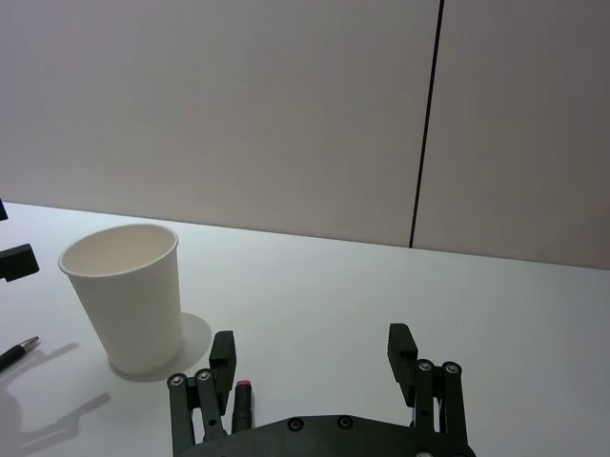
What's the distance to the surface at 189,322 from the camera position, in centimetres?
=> 38.7cm
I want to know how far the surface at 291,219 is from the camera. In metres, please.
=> 0.545m
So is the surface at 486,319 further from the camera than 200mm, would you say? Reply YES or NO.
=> YES
